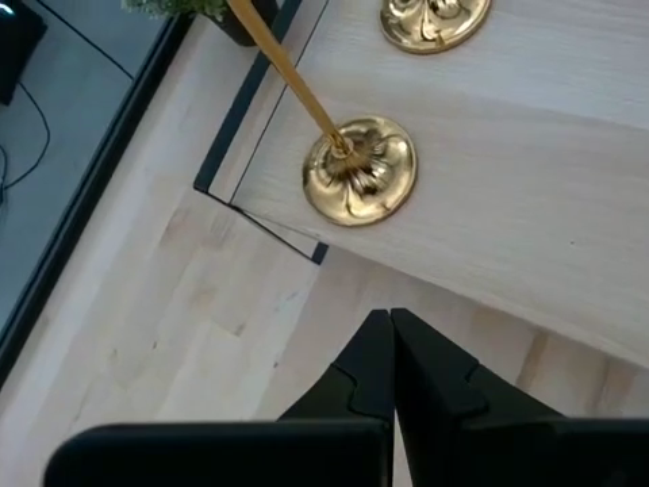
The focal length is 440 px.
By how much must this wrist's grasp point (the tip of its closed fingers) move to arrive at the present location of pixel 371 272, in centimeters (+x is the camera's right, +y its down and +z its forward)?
(2.7, 0.6, 28.0)

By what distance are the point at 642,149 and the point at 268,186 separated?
0.657ft

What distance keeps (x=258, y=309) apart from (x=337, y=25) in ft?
0.83

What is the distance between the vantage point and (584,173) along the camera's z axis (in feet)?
0.69

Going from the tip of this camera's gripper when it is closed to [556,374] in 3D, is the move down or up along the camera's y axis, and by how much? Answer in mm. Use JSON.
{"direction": "down", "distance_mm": 77}

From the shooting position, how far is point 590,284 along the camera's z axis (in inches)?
7.74

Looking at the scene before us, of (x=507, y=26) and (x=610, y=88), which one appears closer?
(x=610, y=88)

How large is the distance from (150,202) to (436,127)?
1.201 feet

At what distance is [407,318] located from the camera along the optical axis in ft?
0.32

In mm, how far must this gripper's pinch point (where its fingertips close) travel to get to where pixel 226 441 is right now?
77

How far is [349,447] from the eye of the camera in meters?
0.04

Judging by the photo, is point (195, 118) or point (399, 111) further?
point (195, 118)

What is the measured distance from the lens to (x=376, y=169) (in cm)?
23.4

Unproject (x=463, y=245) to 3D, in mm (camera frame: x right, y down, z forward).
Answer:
(72, 1, 223)

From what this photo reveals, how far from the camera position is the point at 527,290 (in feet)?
0.68

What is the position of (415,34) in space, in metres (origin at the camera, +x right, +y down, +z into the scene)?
(0.053, -0.122, 0.254)

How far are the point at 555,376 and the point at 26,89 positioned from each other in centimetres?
266.5

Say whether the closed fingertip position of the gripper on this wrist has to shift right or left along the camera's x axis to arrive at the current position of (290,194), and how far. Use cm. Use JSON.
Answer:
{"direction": "left", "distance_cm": 3.6}

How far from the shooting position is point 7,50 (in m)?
2.22

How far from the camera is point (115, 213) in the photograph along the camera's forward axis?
1.696 feet

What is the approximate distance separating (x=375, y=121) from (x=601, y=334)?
157 mm

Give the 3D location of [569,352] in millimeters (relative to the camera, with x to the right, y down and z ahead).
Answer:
(183, 81, 316)

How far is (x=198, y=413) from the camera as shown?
1.362ft

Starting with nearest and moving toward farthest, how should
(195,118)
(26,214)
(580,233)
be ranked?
1. (580,233)
2. (195,118)
3. (26,214)

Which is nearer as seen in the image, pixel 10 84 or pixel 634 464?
pixel 634 464

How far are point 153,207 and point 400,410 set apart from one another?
18.30 inches

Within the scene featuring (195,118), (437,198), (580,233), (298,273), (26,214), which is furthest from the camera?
(26,214)
